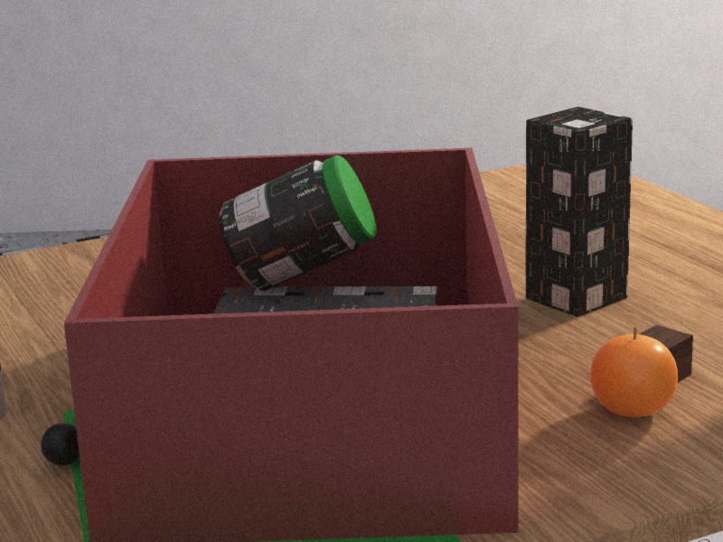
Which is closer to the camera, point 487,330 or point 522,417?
point 487,330

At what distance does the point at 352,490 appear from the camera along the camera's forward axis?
0.981 metres

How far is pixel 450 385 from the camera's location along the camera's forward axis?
3.128ft

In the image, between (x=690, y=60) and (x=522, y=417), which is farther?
(x=690, y=60)

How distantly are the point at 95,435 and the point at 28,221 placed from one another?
9.975 feet

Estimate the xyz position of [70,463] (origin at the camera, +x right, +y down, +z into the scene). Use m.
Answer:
(-0.229, 0.152, 1.117)

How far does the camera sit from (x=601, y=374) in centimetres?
113.7

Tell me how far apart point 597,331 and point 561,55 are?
8.180 feet

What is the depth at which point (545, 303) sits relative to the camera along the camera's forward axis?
139.2 centimetres

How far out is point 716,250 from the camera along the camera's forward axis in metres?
1.525

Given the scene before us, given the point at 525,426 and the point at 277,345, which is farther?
the point at 525,426

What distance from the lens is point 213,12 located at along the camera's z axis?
369.8 cm

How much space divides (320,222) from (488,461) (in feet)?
1.006

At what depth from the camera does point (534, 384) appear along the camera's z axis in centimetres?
122.4

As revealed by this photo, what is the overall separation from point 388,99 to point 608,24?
0.607m

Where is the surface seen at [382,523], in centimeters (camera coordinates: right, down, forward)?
(1.5, 17.6, 99.0)

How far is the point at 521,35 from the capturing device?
370.6cm
